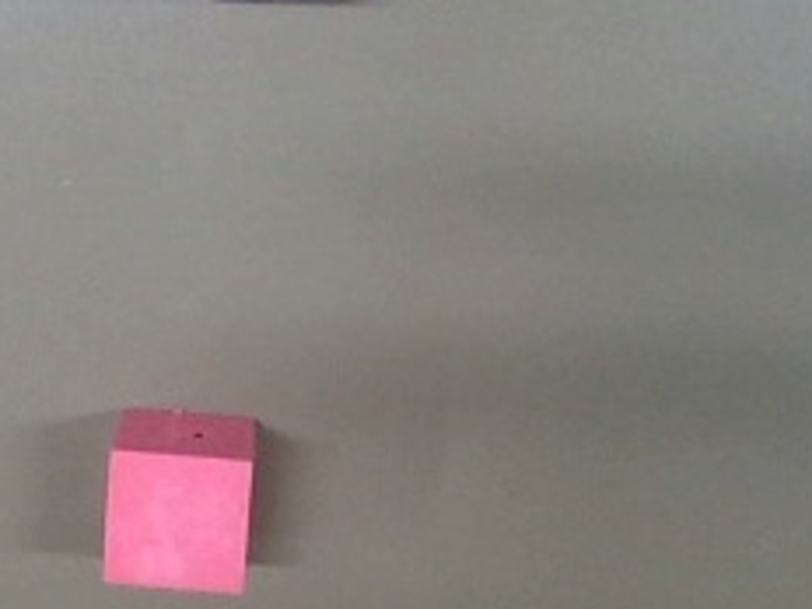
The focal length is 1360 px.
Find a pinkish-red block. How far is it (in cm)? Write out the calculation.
Position in the image: (183, 467)
Endpoints: (173, 586), (184, 411)
Apparent span = √((184 - 173)² + (586 - 411)²) = 175 px
Physical span ≈ 7.6 cm
Distance = focal length · physical span / apparent span = 1360 · 7.6 / 175 = 59.1 cm
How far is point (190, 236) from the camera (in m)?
0.610
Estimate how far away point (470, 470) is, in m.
0.623
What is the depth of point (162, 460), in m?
0.565
